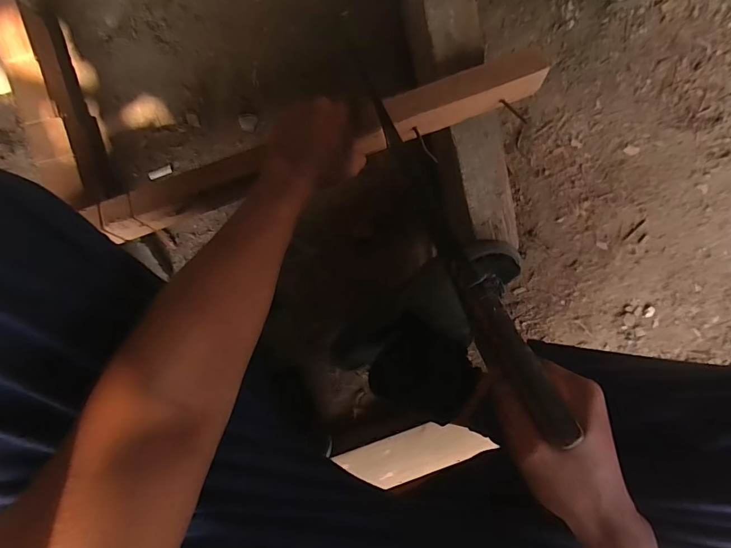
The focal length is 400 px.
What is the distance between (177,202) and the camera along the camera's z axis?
414mm

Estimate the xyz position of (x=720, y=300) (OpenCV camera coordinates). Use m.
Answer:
(0.535, 0.039, 0.609)

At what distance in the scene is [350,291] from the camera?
1.778 feet

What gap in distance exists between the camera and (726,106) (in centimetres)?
57.8

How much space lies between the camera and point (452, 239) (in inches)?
20.82

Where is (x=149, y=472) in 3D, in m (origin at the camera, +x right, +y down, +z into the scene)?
(-0.086, 0.080, 0.162)

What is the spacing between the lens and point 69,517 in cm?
13.9

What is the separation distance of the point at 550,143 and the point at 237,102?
426 millimetres

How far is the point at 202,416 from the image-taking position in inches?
7.92

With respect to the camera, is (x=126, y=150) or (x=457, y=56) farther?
(x=126, y=150)

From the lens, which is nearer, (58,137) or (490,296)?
(490,296)

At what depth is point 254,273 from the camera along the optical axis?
278mm

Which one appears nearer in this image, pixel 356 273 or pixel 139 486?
pixel 139 486

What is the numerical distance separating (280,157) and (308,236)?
7.23 inches

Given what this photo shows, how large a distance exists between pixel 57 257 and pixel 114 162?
372 mm

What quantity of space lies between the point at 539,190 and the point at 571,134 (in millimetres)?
89

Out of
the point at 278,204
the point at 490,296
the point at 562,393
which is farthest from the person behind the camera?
the point at 278,204

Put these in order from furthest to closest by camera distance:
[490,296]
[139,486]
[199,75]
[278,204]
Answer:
[199,75] > [278,204] > [490,296] > [139,486]

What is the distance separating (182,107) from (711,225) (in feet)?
2.49

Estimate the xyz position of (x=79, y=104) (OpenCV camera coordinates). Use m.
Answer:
(-0.356, -0.211, 0.504)

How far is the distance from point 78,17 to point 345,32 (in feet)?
1.07

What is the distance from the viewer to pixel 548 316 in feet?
1.92

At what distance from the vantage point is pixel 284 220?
31.8 cm
